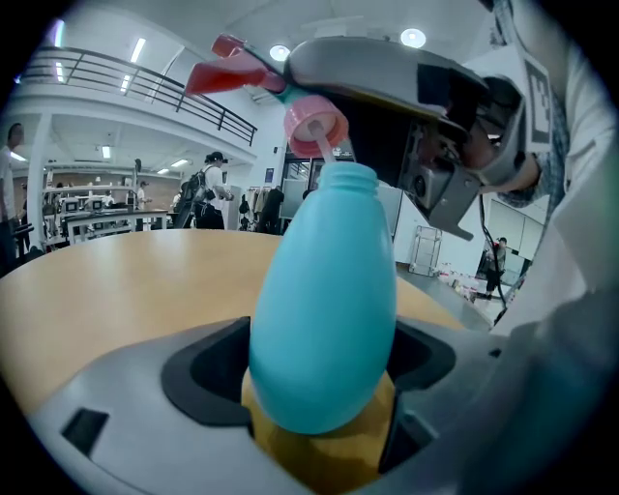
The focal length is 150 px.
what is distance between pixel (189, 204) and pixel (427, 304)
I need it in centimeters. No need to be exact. It's about 196 centimeters.
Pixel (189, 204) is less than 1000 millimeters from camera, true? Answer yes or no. No.
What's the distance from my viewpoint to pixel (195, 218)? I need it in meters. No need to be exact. 1.30 meters or so.
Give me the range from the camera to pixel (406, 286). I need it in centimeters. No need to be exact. It's roughly 33 centimeters from the lens.
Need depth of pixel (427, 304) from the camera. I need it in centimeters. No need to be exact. Maybe 24 centimeters.
